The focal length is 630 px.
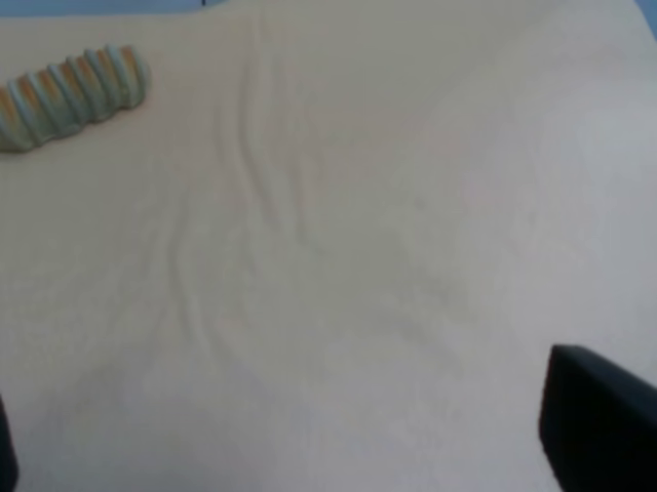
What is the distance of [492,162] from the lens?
0.484m

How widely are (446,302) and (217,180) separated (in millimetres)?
201

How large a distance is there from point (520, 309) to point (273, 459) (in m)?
0.184

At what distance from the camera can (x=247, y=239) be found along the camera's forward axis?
0.456 m

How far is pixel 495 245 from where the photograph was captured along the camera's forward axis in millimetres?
442

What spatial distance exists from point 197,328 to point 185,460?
0.086m

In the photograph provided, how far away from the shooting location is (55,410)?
0.389m

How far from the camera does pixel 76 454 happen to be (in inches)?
14.71

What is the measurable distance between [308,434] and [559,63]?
0.380 metres

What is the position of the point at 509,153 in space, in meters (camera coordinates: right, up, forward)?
(0.135, 0.082, 0.488)

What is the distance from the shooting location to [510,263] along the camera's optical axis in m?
0.433

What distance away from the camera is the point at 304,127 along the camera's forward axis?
0.517 meters

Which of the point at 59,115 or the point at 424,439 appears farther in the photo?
the point at 59,115

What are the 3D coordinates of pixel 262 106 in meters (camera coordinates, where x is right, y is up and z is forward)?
(-0.061, 0.130, 0.533)

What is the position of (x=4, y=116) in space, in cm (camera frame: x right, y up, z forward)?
(-25.3, 11.0, 48.7)

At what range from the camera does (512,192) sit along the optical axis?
1.532 ft

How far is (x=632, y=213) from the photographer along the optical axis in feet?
1.477

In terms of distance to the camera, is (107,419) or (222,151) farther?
(222,151)

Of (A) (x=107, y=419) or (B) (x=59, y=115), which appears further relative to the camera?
(B) (x=59, y=115)

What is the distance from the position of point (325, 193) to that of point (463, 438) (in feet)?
0.676

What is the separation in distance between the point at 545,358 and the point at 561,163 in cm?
16.5
